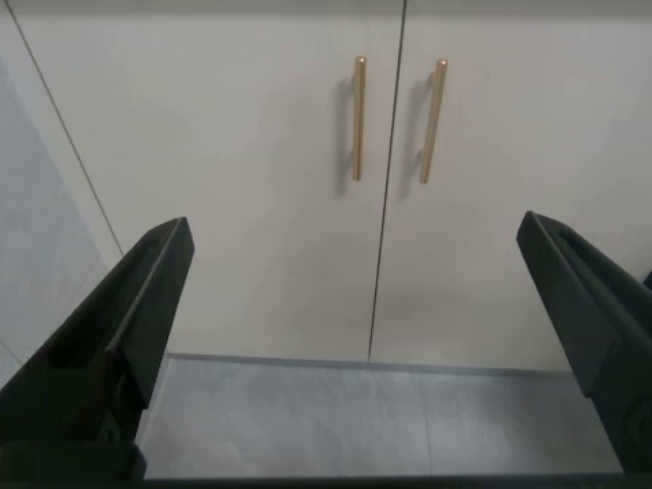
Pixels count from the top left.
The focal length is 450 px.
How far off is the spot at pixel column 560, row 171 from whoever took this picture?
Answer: About 22.3 inches.
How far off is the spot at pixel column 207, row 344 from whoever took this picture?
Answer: About 35.6 inches.
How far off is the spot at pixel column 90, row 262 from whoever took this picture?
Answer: About 26.9 inches.
